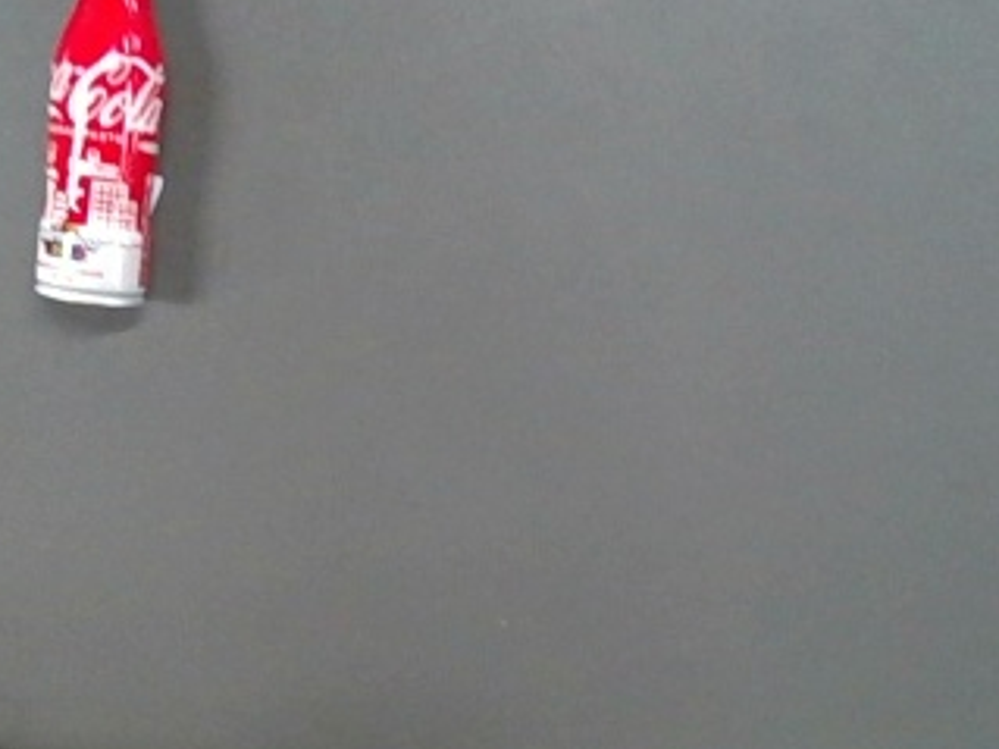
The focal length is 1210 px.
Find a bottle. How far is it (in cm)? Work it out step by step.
Position in the image: (108, 89)
Edge pixels: (51, 95), (161, 103)
Span in the image = √((161 − 51)² + (103 − 95)²) = 110 px
Physical span ≈ 4.9 cm
Distance from the camera = focal length × physical span ÷ span in the image = 1210 × 4.9 ÷ 110 = 53.9 cm
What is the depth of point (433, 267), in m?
0.608
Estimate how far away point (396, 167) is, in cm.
59.7
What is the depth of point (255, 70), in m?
0.587
